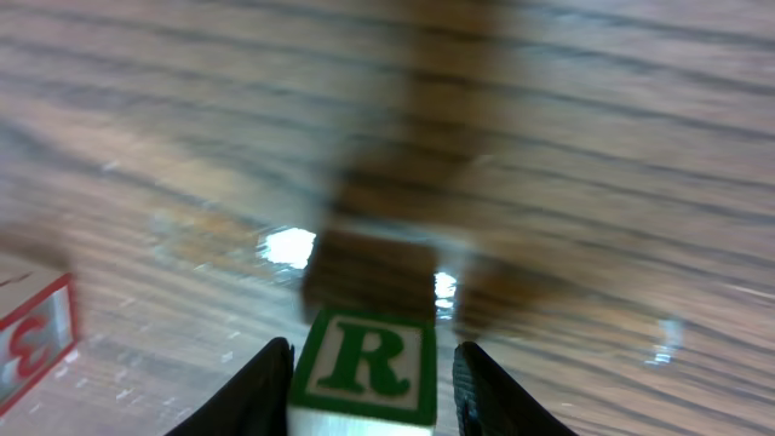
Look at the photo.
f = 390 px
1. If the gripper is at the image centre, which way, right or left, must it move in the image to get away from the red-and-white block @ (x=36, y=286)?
Right
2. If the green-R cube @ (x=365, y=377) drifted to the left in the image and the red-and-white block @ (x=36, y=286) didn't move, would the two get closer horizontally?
Yes
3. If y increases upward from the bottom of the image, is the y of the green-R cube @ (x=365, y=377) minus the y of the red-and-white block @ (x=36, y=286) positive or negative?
Negative
